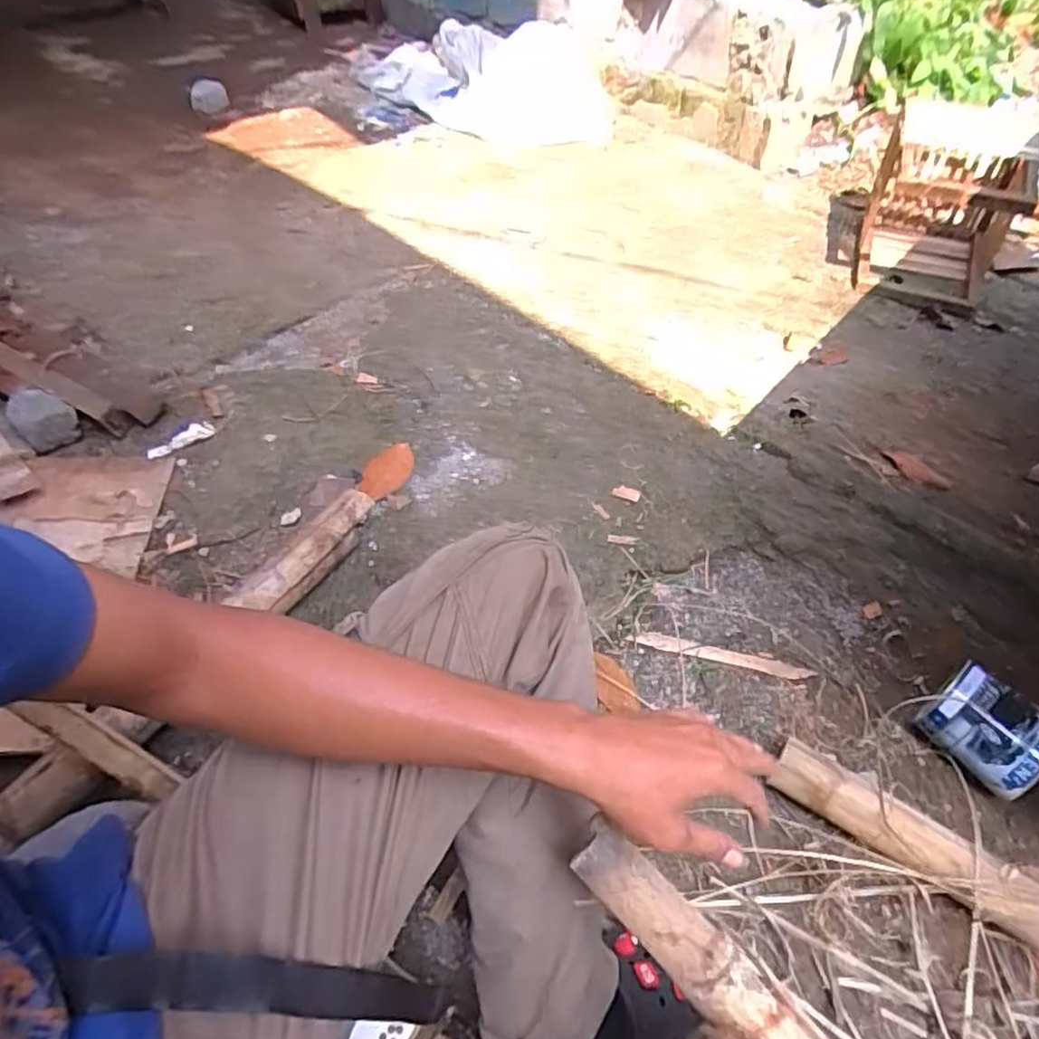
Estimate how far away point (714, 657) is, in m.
0.900
